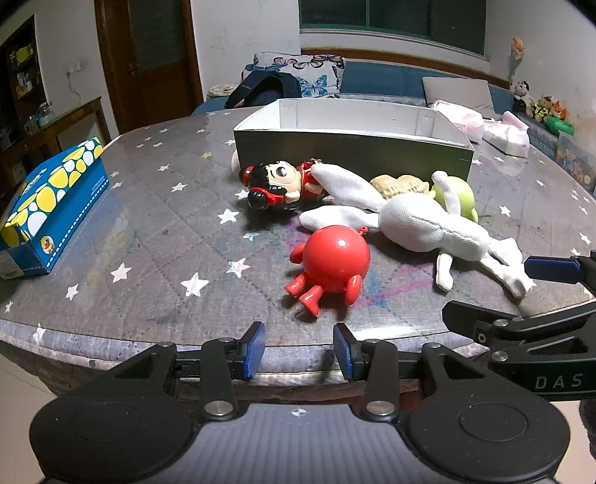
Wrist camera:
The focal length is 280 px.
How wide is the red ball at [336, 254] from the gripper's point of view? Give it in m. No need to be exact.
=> 0.04 m
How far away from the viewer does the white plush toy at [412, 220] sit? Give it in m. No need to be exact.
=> 0.20 m
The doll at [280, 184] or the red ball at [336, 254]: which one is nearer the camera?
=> the red ball
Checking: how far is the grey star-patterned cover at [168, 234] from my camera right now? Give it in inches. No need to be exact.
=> 10 in
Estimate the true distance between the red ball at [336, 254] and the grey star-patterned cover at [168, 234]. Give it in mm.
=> 179 mm
